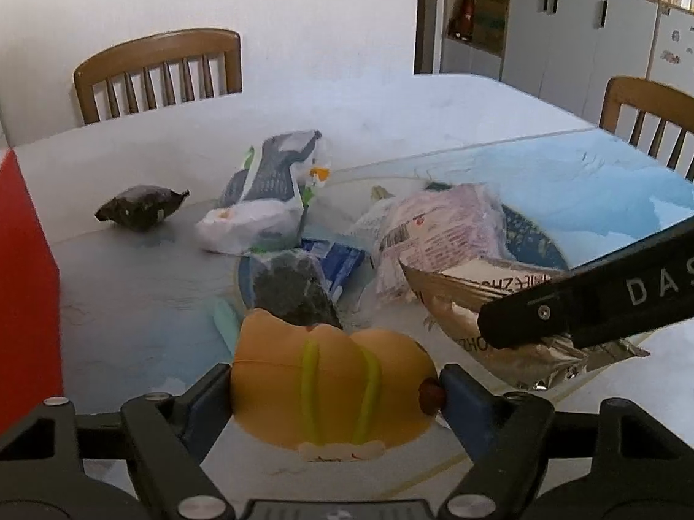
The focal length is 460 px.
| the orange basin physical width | Not found |
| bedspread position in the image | No bedspread visible |
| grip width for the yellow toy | 4.2 centimetres |
